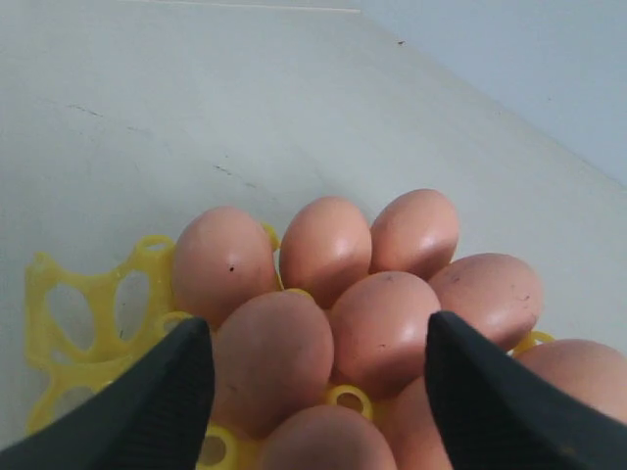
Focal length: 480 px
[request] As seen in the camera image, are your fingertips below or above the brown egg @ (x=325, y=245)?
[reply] below
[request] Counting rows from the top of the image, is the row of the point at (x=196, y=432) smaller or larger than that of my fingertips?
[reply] larger
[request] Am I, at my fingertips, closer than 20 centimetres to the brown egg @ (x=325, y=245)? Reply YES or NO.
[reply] YES
